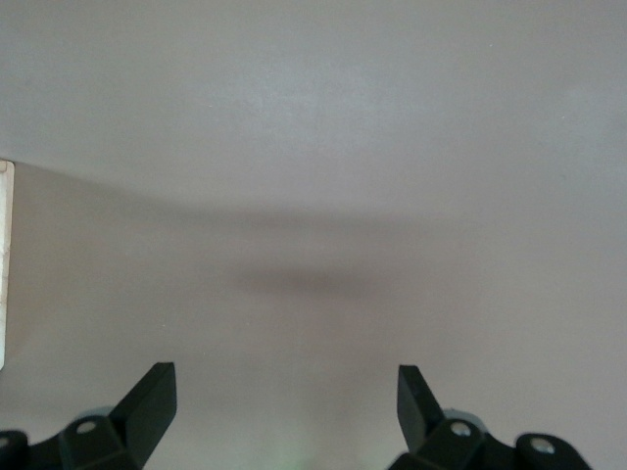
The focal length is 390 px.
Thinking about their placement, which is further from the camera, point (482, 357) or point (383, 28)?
point (482, 357)

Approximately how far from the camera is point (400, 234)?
0.563 meters

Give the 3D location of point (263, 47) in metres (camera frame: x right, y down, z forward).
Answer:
(-0.073, -0.238, 0.503)

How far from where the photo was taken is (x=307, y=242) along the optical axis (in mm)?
566

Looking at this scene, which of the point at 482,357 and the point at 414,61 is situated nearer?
the point at 414,61

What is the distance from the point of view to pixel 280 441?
0.723m

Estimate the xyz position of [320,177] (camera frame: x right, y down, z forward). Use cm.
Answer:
(0.2, -7.6, 54.3)

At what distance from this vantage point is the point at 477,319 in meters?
0.595

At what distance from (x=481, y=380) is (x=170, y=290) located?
50.1 cm

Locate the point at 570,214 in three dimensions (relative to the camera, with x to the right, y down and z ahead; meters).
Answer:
(0.359, -0.025, 0.560)

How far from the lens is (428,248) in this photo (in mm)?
567

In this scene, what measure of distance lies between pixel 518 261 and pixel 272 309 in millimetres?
371

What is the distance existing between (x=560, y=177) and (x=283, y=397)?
52.6 cm

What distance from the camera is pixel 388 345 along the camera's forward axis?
0.604m

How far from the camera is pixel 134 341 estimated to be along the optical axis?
24.22 inches

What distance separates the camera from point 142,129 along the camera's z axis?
0.524 meters

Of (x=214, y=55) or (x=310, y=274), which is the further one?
(x=310, y=274)

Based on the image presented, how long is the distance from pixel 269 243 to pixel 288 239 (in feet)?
0.091

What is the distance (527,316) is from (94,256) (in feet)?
2.278

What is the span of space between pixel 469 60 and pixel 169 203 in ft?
1.467

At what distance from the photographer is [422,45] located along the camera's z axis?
1.661ft
